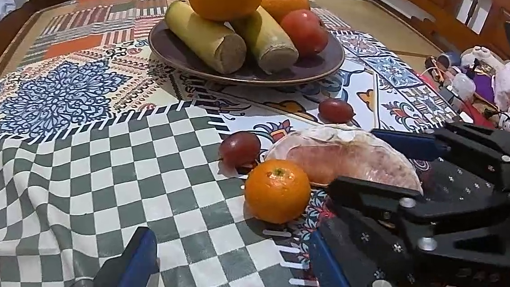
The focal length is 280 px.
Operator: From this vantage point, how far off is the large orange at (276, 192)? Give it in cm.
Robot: approx. 12.7 cm
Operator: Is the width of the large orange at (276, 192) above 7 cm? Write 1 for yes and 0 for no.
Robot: 0
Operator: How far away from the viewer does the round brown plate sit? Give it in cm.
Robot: approx. 23.8 cm
